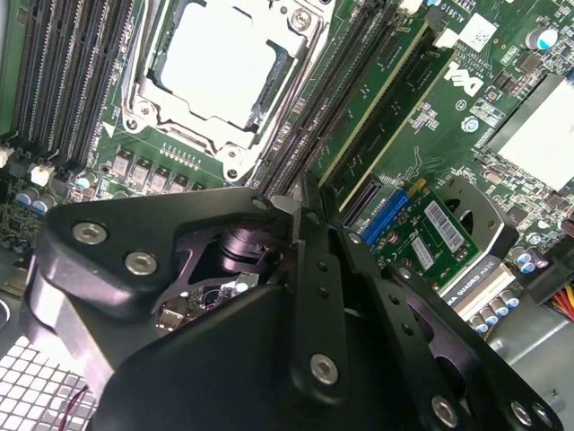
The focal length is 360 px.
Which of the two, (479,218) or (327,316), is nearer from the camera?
(327,316)

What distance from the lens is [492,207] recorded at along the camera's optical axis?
138 millimetres

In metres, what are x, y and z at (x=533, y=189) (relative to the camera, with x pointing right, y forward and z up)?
(0.137, 0.195, 0.013)

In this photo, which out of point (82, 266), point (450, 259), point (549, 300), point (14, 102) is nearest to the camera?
point (82, 266)

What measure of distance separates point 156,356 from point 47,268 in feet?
0.094

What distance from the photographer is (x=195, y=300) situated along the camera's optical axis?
0.772 feet

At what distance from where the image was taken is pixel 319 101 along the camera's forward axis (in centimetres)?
17.1

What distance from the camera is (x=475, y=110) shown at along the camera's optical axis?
0.571 ft

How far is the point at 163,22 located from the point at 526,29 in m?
0.159

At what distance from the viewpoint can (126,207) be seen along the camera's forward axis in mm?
85

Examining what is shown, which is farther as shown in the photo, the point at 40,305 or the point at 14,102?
the point at 14,102

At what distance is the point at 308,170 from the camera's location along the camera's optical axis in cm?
18.5

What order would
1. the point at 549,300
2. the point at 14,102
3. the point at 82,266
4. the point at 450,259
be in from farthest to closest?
the point at 549,300 → the point at 14,102 → the point at 450,259 → the point at 82,266

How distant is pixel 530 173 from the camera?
0.183m

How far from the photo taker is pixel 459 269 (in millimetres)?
135

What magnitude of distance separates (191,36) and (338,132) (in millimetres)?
78

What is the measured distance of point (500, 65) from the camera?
0.535ft

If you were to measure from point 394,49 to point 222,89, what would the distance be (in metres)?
0.077

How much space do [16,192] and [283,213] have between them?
0.556ft

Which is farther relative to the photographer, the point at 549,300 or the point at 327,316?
the point at 549,300

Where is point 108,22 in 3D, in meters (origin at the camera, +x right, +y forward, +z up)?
(-0.078, 0.155, 0.084)

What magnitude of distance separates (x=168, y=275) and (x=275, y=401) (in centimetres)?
3.2

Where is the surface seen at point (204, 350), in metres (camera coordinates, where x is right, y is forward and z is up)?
(-0.015, 0.066, -0.026)
